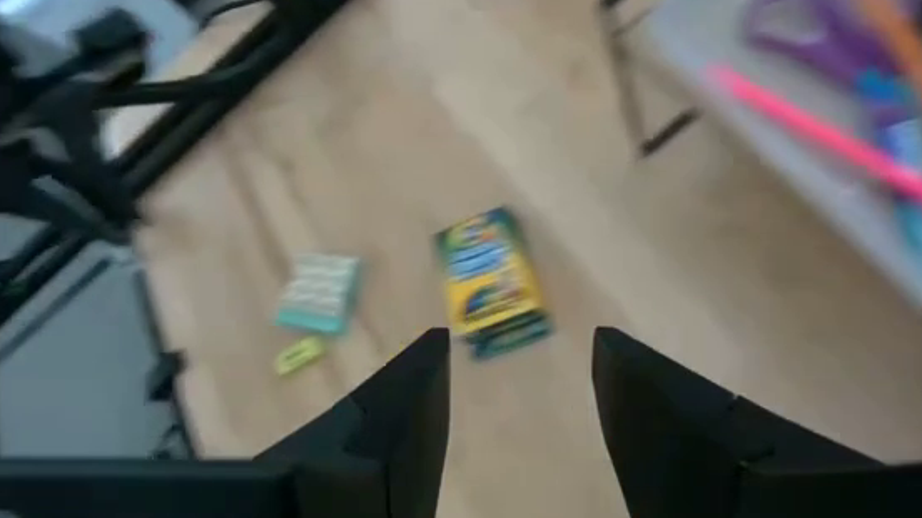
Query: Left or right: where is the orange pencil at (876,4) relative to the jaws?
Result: right
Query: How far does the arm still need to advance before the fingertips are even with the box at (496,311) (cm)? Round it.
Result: 30 cm
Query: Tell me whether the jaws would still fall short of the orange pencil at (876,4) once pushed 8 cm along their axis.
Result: yes
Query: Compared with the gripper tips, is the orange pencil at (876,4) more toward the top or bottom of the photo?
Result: top
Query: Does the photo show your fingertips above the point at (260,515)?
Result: yes
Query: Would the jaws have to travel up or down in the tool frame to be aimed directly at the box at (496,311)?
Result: down
